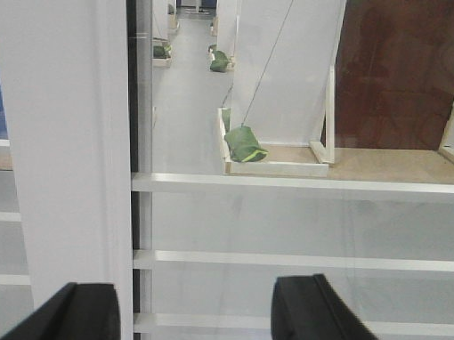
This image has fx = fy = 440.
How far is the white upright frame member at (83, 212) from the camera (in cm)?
31.6
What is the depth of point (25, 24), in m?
0.265
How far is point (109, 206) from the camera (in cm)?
31.6
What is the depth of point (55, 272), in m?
0.342
